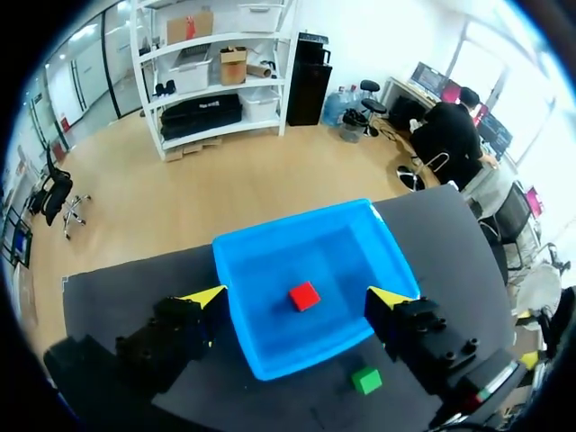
[INFO] Euclidean point (179, 214)–the blue plastic box seen at (297, 226) (centimeters): 112
[INFO] range to the blue plastic box seen at (297, 226) (centimeters): 24
[INFO] point (317, 167) depth from viewpoint (centimeters): 145
